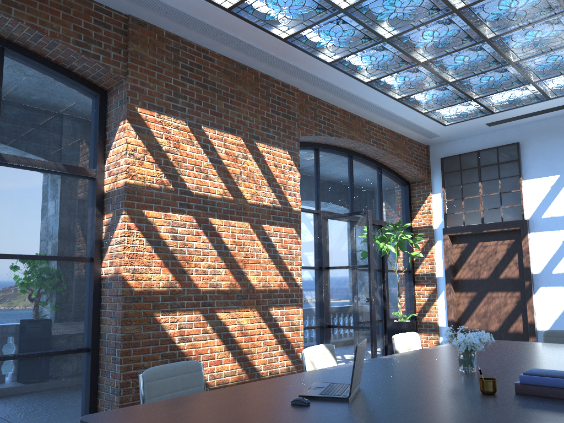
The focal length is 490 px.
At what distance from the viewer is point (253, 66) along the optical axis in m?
5.76

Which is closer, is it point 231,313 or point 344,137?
point 231,313

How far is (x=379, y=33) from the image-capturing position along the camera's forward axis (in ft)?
16.6

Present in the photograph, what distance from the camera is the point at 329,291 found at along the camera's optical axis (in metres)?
7.07

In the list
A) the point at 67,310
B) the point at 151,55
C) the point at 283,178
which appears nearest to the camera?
the point at 67,310

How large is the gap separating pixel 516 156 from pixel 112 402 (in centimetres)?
695

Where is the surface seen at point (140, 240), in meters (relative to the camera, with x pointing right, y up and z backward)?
(-1.30, -0.09, -4.49)

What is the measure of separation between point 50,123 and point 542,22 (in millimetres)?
4887

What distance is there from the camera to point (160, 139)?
4751 mm

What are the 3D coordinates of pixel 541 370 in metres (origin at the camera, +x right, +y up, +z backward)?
(1.41, -0.76, -2.65)

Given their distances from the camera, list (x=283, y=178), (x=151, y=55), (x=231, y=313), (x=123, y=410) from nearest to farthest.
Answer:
(x=123, y=410)
(x=151, y=55)
(x=231, y=313)
(x=283, y=178)

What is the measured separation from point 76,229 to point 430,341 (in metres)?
6.43

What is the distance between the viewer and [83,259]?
454 cm

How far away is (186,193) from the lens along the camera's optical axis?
4924 millimetres

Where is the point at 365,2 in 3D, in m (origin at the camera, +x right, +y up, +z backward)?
(0.78, 2.12, -4.52)

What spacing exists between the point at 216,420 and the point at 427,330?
23.7 feet

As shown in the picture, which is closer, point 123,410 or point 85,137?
point 123,410

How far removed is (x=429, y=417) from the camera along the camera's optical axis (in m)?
2.14

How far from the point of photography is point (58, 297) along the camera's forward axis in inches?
172

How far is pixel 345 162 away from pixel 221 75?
3.02 m

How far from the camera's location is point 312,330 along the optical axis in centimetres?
686

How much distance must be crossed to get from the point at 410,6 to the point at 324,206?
10.8 ft

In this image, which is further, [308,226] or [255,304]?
[308,226]
